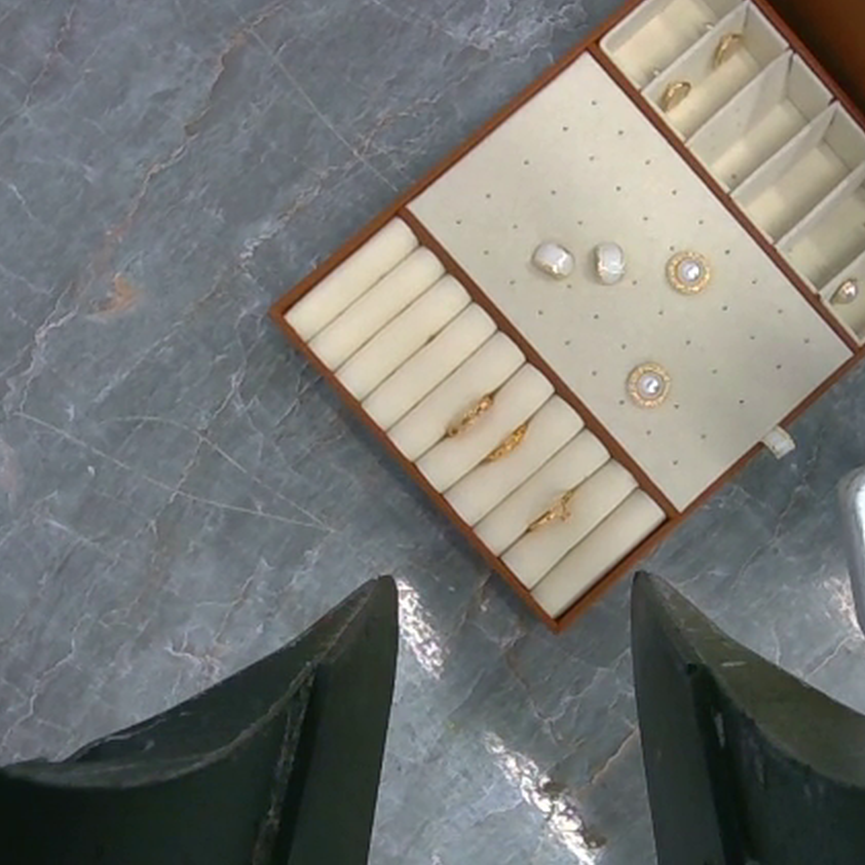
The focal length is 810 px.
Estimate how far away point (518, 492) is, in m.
0.292
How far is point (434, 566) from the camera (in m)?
0.312
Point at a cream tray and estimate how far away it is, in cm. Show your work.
Position in the image: (572, 409)
Opposite edges: (412, 473), (841, 93)
Apparent span = √((841 − 412)² + (473 − 93)²) = 573 px
True span ≈ 21.1 cm
Depth = focal length × true span / apparent span = 810 × 21.1 / 573 = 29.8 cm
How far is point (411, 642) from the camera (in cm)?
31.2
